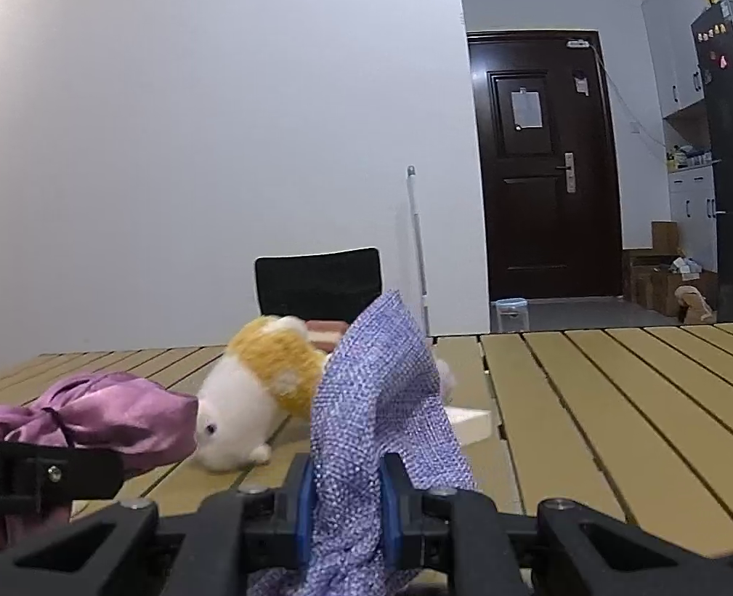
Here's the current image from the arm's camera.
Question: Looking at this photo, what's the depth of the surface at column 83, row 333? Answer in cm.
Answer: 219.0

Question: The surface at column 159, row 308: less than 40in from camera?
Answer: No

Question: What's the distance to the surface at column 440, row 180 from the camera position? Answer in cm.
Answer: 188.3

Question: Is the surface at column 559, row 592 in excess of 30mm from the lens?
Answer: Yes

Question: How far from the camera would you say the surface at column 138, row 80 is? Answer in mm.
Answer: 1998

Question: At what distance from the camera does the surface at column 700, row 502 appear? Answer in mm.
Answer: 246

